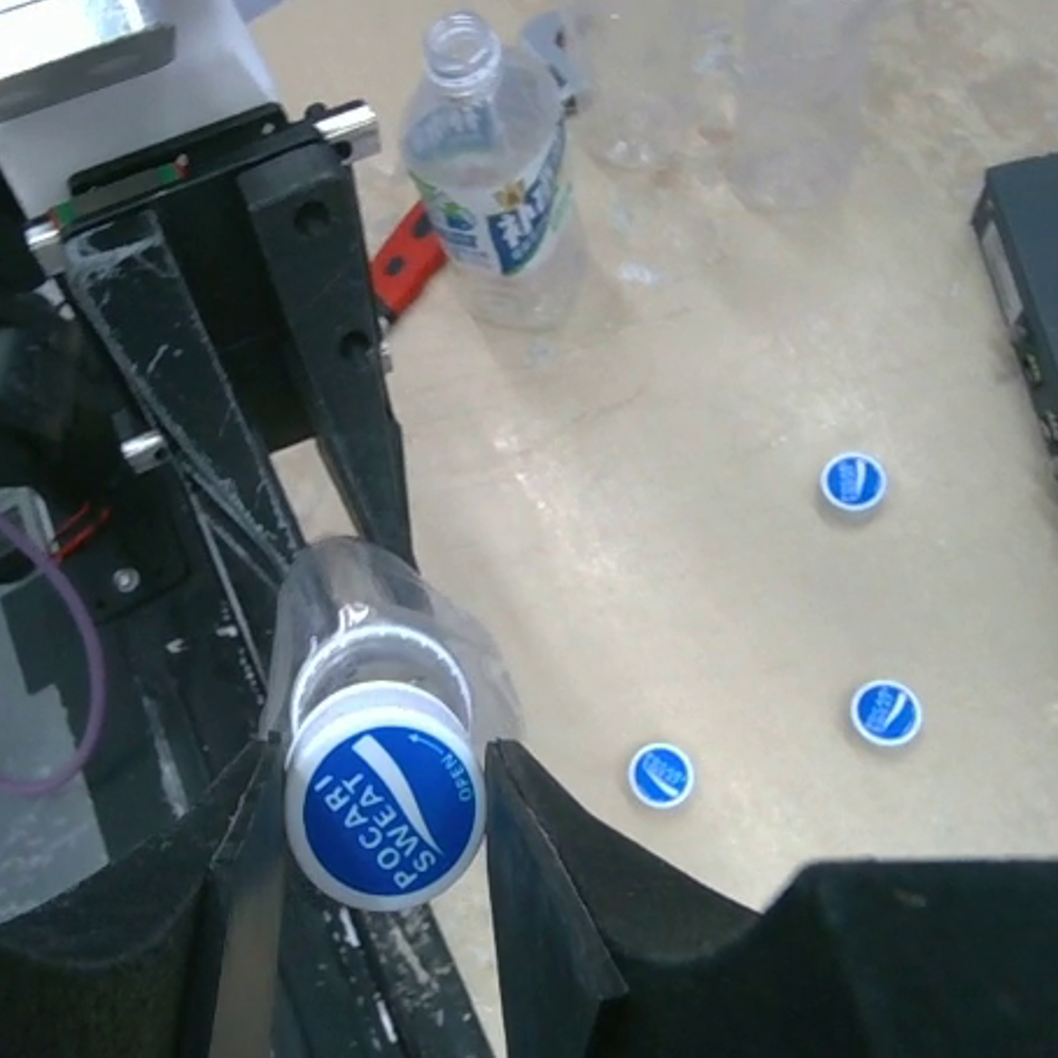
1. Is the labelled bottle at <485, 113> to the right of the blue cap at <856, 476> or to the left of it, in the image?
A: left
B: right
A
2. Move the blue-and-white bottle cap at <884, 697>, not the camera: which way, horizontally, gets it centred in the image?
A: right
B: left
B
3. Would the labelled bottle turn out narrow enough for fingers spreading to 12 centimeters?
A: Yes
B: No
A
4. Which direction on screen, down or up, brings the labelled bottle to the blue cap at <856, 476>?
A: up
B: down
B
